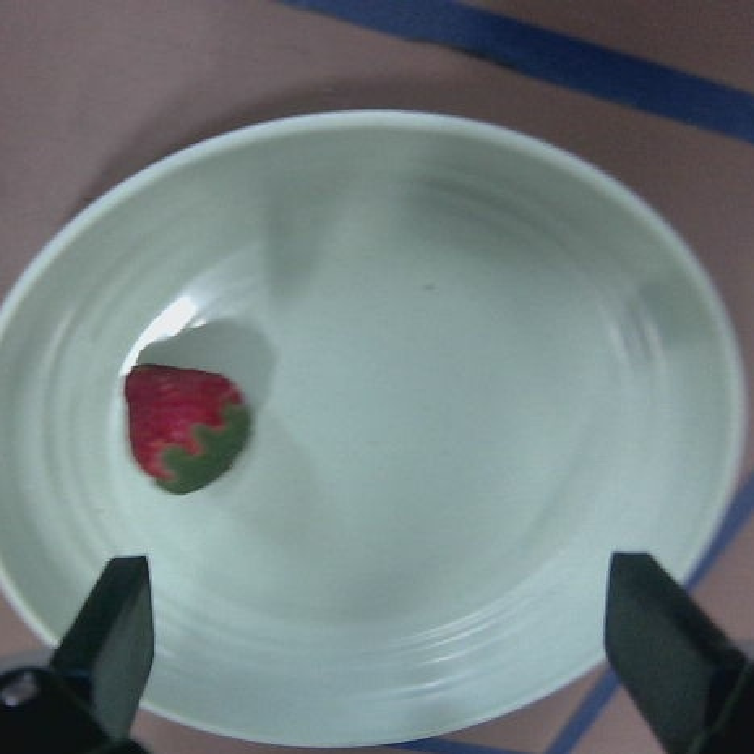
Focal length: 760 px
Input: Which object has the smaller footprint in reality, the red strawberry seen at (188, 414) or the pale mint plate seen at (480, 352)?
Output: The red strawberry.
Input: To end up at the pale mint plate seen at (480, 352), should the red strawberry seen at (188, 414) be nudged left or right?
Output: Right.
